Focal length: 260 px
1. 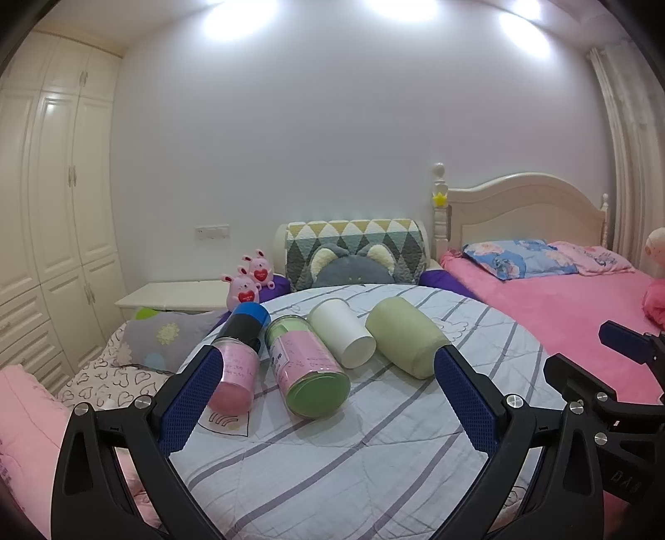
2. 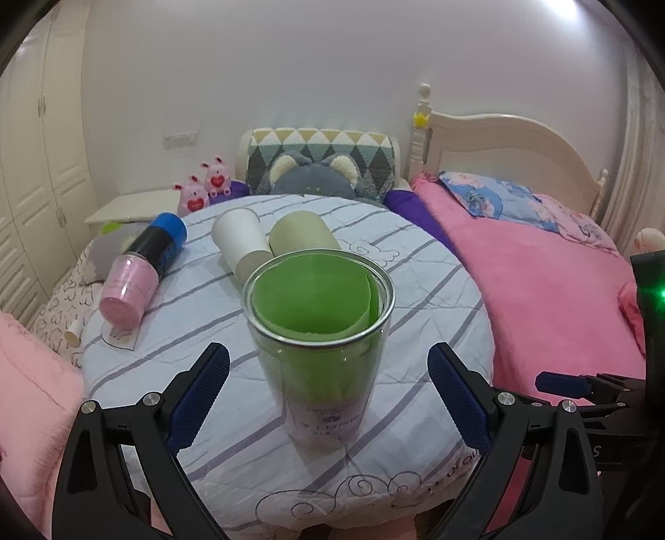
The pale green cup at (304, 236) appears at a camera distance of 27.5 cm.
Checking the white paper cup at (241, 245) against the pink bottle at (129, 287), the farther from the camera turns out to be the white paper cup.
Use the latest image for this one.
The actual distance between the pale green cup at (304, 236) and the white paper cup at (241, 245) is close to 7.6 cm.
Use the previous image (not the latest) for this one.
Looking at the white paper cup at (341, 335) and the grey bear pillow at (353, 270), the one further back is the grey bear pillow.
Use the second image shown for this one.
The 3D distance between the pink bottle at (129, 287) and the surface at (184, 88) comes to 137.8 cm.
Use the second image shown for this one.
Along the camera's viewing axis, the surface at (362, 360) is 10.1 cm out.
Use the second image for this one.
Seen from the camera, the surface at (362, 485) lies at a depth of 13.6 cm.
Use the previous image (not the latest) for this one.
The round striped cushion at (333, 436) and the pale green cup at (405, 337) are 14.2 cm apart.
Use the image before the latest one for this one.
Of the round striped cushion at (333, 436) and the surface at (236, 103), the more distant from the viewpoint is the surface at (236, 103).
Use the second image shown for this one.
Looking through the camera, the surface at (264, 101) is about 104.5 cm away.
